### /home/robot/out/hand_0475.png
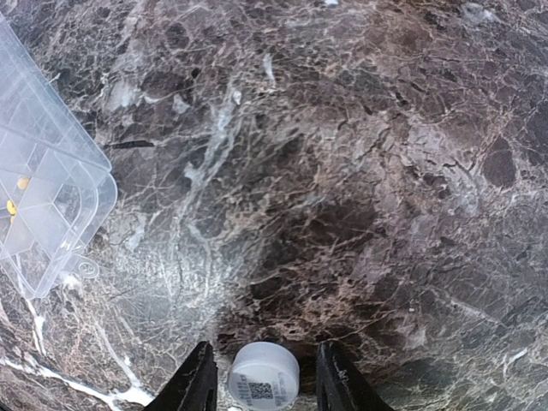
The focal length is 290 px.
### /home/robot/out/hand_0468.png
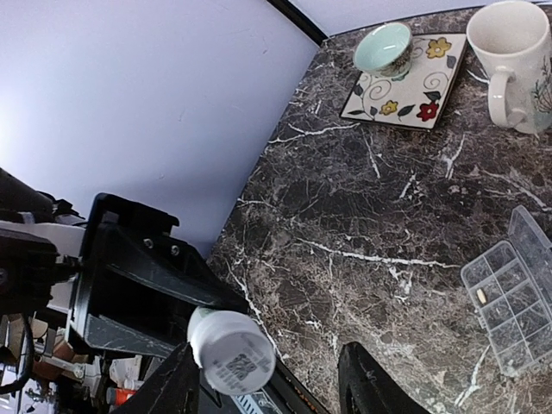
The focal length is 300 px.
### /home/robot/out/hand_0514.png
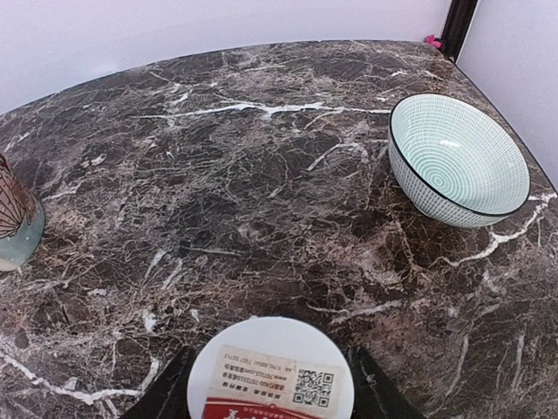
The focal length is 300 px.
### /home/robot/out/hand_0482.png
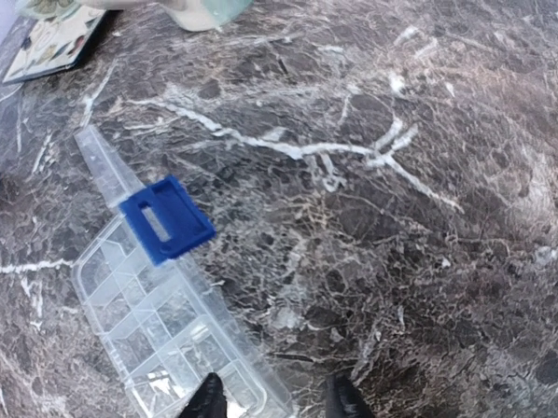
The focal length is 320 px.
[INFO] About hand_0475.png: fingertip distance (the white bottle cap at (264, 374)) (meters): 0.01
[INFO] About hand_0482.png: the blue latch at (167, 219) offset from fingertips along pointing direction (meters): 0.02
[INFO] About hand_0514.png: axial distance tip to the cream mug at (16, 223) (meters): 0.09
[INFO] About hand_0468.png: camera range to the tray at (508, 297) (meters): 0.22
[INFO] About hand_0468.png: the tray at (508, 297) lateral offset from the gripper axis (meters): right 0.24
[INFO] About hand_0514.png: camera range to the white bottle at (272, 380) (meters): 0.06
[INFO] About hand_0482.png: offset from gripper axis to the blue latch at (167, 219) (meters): left 0.03, up 0.05
